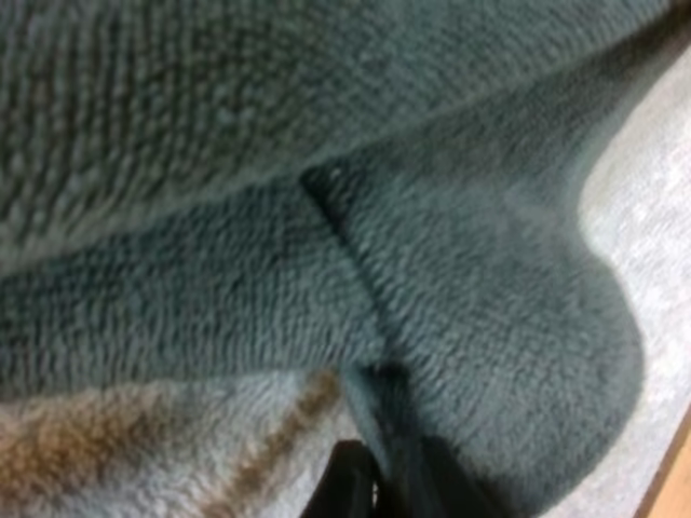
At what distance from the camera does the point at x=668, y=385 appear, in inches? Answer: 8.5 inches
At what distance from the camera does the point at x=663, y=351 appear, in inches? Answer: 8.3 inches
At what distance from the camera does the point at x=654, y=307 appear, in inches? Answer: 8.1 inches
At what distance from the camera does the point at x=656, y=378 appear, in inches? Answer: 8.3 inches
